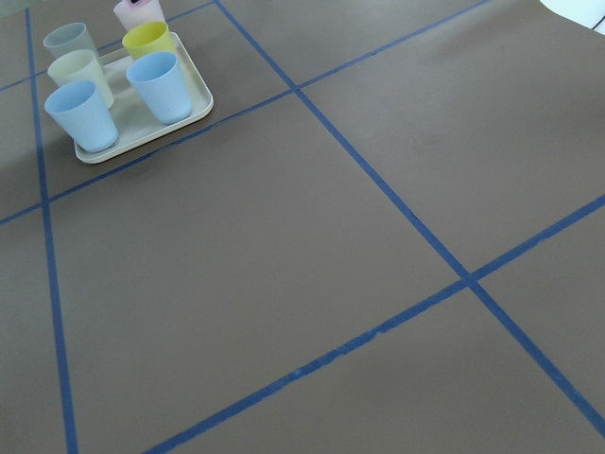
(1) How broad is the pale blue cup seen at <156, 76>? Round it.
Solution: 7 cm.
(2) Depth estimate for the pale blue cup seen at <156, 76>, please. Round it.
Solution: 65 cm.
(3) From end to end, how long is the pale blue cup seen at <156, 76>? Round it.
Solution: 10 cm.
